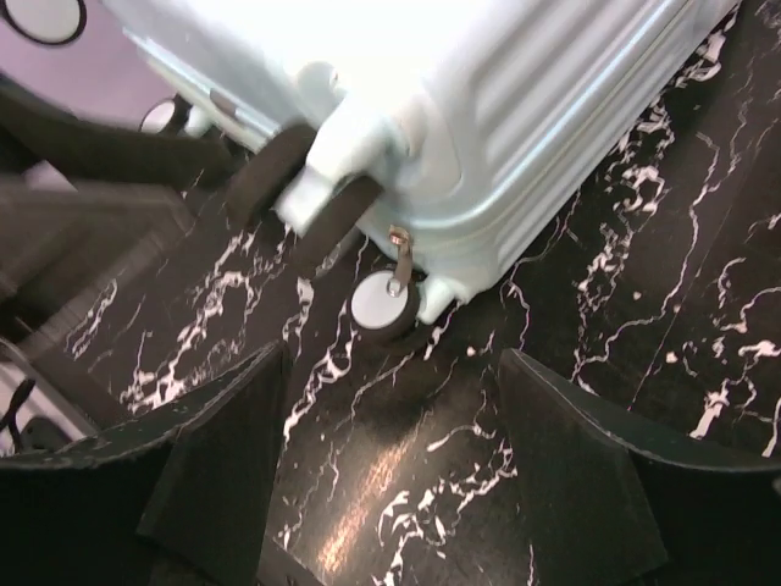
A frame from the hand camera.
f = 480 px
Which side of the photo, bottom or top, should a crop start from so that the near-corner wheel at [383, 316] disappears before the luggage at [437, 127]? -> bottom
To drag a selection box from the center of the luggage to the center of the near-corner wheel in top-origin pixel coordinates, would the y displacement be positive or negative? -> positive
A robot must reject the incorrect claim about distance to the camera. Which does it reject: the near-corner wheel is nearer or the luggage is nearer? -> the near-corner wheel is nearer
